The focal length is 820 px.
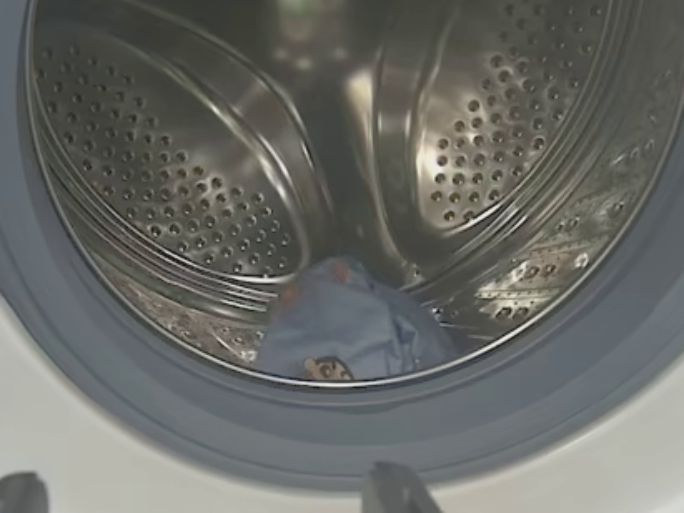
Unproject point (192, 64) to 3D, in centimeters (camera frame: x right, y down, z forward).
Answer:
(-11.6, -14.7, 63.2)

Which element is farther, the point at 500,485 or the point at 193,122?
the point at 193,122

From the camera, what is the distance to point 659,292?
1.225 feet

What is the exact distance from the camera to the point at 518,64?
0.679m

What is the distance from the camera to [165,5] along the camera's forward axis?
609 millimetres

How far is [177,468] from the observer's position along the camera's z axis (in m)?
0.378

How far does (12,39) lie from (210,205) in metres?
0.403

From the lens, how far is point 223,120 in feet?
2.139

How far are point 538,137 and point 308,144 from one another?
19.1 centimetres

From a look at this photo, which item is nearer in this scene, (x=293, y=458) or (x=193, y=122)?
(x=293, y=458)

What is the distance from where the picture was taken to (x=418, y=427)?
0.400 metres

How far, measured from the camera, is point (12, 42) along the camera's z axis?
0.940ft

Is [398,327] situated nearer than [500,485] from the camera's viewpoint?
No

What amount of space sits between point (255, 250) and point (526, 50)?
26.5 cm

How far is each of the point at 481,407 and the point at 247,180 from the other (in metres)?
0.342

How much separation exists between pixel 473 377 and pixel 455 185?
305 mm

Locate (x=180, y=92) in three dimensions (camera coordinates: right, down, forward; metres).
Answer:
(-0.127, -0.128, 0.642)

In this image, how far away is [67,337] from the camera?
0.340 metres

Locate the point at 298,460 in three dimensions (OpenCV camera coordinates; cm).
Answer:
(-2.1, 9.8, 38.6)

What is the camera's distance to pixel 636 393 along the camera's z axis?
387 mm

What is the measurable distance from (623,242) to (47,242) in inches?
10.79
